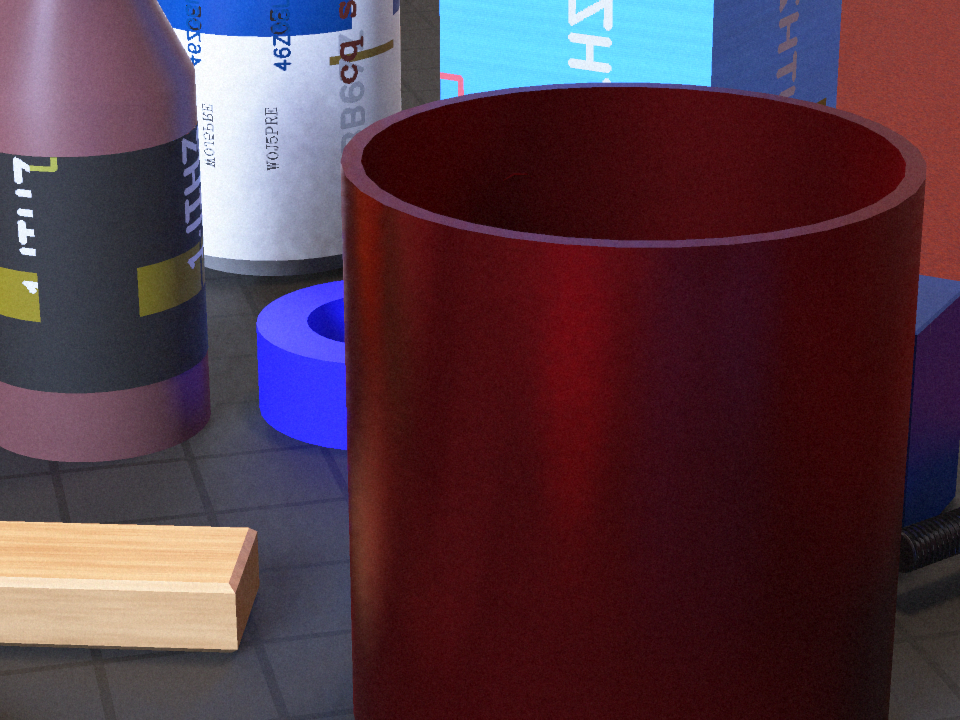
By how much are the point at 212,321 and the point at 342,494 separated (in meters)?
0.104

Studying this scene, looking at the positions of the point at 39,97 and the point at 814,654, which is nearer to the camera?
the point at 814,654

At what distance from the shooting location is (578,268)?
1.034 feet

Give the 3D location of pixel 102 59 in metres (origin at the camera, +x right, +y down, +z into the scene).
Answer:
(-0.072, -0.057, 0.453)

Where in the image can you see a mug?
(627, 404)

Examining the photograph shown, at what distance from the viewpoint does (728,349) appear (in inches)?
12.58

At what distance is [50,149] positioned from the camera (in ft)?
1.491

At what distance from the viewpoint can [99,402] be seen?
47.4 centimetres

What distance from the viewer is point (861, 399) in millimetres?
335

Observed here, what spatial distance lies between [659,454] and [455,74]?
0.225 meters

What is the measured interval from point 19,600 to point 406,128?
0.345ft

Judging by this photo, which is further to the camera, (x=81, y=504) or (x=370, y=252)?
(x=81, y=504)

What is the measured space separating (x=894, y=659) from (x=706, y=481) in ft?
0.297

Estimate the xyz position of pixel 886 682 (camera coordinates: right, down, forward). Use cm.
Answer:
(6.3, 5.0, 36.8)

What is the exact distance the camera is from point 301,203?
1.878ft

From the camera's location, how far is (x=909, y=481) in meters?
0.432

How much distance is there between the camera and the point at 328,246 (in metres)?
0.579

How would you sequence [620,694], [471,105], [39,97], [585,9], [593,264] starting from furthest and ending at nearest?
[585,9] → [39,97] → [471,105] → [620,694] → [593,264]
